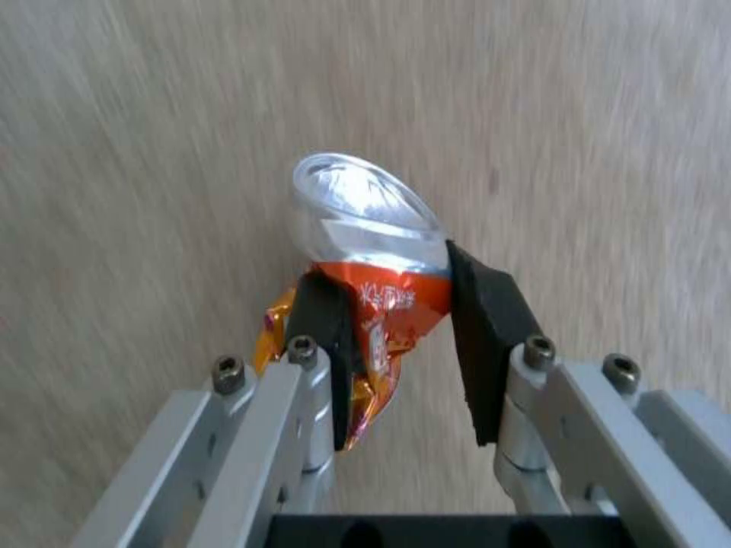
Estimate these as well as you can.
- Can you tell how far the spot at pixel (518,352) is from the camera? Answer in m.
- 0.090 m
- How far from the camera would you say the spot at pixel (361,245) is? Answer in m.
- 0.115 m
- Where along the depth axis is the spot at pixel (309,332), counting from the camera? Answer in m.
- 0.097 m
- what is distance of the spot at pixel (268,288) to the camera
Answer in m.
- 0.180 m
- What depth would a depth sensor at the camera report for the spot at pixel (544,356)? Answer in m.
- 0.085 m
